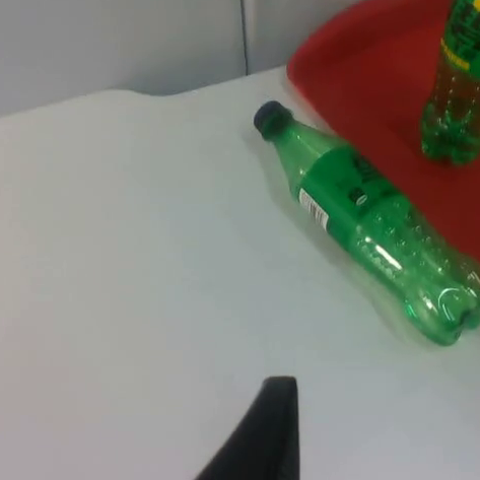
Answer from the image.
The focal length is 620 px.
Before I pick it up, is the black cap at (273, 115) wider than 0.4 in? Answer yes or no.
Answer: Yes.
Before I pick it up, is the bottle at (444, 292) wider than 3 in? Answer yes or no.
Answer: No.
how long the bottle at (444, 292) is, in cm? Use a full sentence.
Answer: Judging from the image, the bottle at (444, 292) is about 24.1 cm long.
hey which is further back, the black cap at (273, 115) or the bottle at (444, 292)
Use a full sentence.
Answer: Comparing the bottle at (444, 292) and the black cap at (273, 115), the more distant object is the black cap.
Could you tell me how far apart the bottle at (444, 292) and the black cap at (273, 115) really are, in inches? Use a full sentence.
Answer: In the real scene, the bottle at (444, 292) and the black cap at (273, 115) are separated by 8.0 in, point to point.
